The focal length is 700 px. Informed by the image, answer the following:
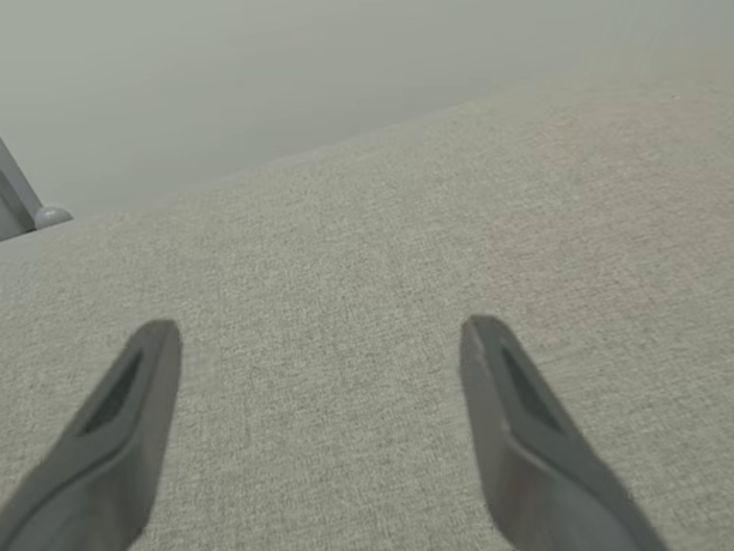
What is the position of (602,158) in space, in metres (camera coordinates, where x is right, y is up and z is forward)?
(0.106, 0.054, 0.323)

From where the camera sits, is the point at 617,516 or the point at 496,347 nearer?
the point at 617,516

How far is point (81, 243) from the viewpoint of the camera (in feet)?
1.238

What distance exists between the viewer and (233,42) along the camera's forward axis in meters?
0.610

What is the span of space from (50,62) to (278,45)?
0.208 metres

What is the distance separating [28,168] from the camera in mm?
662

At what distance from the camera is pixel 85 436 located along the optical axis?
80 millimetres

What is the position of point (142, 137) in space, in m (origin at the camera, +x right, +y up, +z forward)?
(-0.218, 0.134, 0.657)

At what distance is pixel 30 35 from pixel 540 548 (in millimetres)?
637

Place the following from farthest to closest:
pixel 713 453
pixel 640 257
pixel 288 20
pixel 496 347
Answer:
pixel 288 20 > pixel 640 257 > pixel 713 453 > pixel 496 347

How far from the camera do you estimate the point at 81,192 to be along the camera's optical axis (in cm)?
68.7

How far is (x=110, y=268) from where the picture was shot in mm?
343

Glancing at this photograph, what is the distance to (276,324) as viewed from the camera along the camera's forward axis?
0.912 ft

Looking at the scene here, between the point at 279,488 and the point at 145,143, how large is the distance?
52.0cm

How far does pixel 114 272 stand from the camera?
337 millimetres

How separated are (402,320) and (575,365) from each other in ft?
0.210

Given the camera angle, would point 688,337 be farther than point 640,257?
No

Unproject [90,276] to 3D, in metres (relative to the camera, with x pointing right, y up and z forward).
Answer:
(-0.138, -0.001, 0.340)

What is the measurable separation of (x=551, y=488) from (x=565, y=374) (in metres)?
0.150

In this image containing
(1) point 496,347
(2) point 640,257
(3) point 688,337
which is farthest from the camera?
(2) point 640,257

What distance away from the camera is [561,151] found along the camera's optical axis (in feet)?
1.102

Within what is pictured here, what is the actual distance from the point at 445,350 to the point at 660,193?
11.7 centimetres
